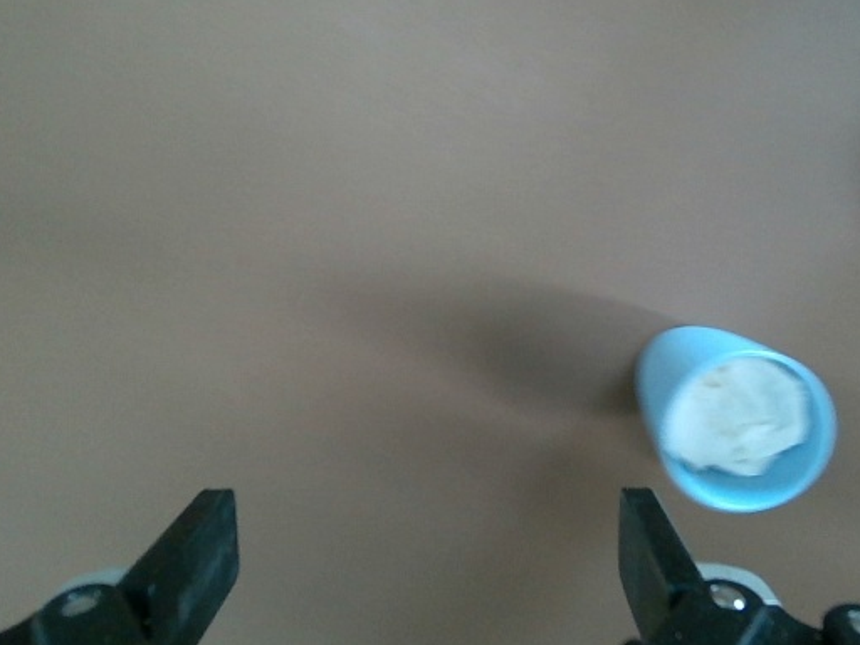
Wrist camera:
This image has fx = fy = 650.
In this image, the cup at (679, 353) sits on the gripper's right.
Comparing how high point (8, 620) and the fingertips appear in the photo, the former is lower.
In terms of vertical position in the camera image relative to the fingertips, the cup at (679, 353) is further up.
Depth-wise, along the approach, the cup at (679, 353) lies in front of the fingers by 17.5 cm.
